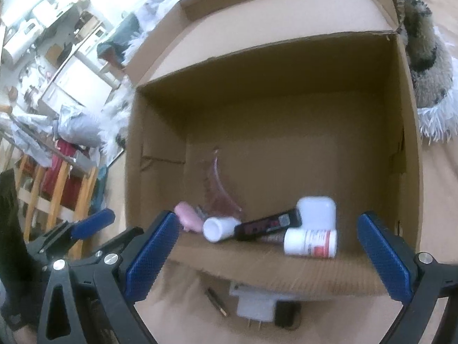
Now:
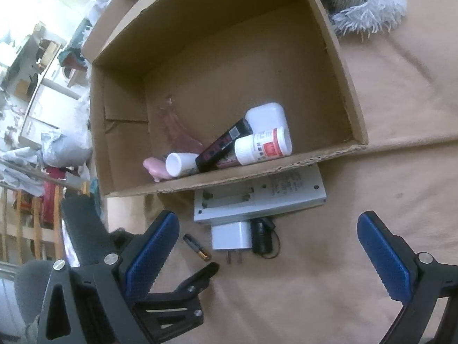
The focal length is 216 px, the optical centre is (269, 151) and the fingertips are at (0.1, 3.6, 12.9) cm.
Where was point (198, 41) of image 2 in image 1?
[260, 98]
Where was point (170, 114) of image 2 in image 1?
[213, 168]
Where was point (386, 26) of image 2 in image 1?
[446, 135]
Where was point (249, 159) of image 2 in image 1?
[295, 252]
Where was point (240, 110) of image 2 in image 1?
[292, 193]
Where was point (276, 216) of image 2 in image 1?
[305, 302]
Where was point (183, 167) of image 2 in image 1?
[222, 236]
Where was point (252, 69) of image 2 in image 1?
[314, 152]
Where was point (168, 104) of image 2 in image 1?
[214, 155]
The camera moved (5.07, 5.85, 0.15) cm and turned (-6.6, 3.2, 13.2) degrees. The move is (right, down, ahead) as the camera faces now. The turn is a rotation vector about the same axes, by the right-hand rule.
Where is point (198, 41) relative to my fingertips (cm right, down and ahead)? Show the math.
In image 1: (260, 98)
Lens distortion: too large to triangulate
Estimated depth ≈ 24.7 cm
Right of the camera ≈ -9.4 cm
Down from the camera ≈ -14.7 cm
Offset = (right, down, depth) - fingertips = (-9.4, -14.7, 24.7) - (0.1, 3.6, 12.9) = (-9.5, -18.3, 11.8) cm
Would the fingertips close on that exact spot? no
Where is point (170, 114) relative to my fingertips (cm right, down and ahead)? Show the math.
In image 1: (213, 168)
Lens distortion: too large to triangulate
Estimated depth ≈ 27.3 cm
Right of the camera ≈ -13.8 cm
Down from the camera ≈ -5.1 cm
Offset = (right, down, depth) - fingertips = (-13.8, -5.1, 27.3) - (0.1, 3.6, 12.9) = (-13.9, -8.7, 14.4) cm
Would the fingertips close on that exact spot? no
